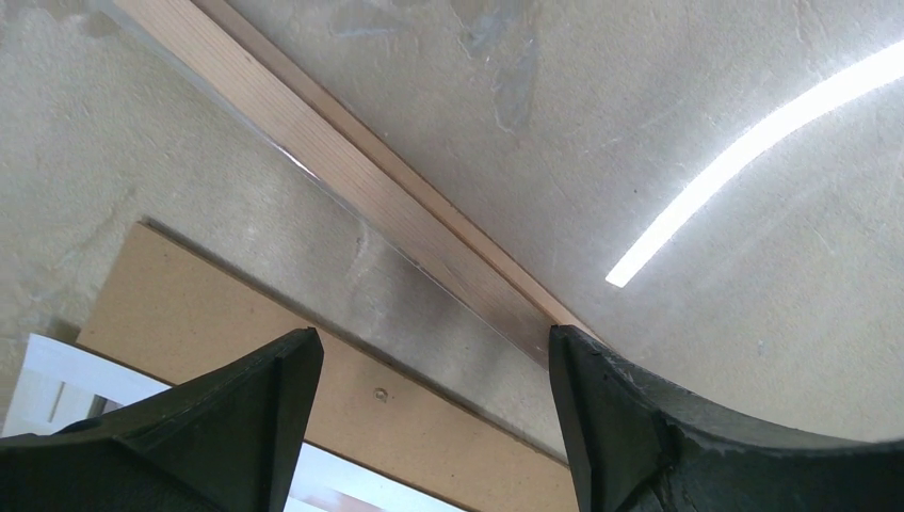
(1) How far apart are the jaw tips and the brown backing board near (403, 207)?
A) 0.043 metres
B) 0.185 metres
C) 0.089 metres
Solution: A
